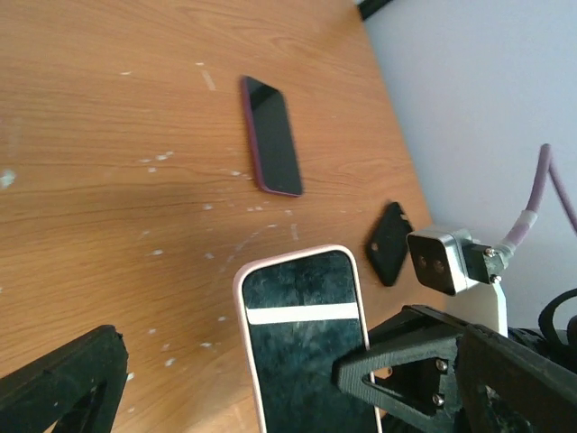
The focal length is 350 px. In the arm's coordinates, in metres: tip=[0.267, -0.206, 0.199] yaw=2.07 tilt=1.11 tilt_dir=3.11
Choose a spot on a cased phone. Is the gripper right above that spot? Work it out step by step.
Cased phone: pixel (306, 352)
Going straight down, the gripper lands at: (70, 367)
Offset right in the image ~ 0.093 m
Offset up in the image ~ 0.008 m
Image right, in the arm's axes = (cos(yaw), sin(yaw)) = (cos(2.07), sin(2.07)) = (-0.479, 0.878)
Image up, in the arm's axes = (-sin(yaw), cos(yaw)) = (-0.878, -0.479)
Move = offset right * image right + offset up * image up = 0.093 * (-0.479, 0.878) + 0.008 * (-0.878, -0.479) = (-0.052, 0.078) m
Goal = tip + move = (0.267, -0.206) + (-0.052, 0.078) = (0.215, -0.128) m
Length of the move = sqrt((-0.052)**2 + 0.078**2) = 0.094 m
Lined up (within 0.02 m)? 0.094 >= 0.02, so no
